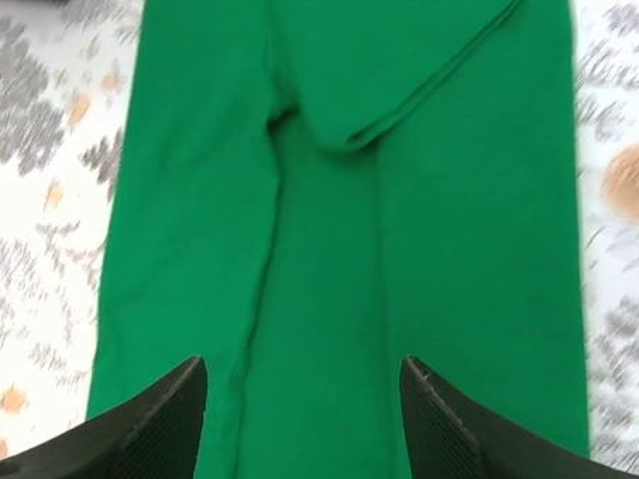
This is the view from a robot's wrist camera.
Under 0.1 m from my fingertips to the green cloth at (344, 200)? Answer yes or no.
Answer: No.
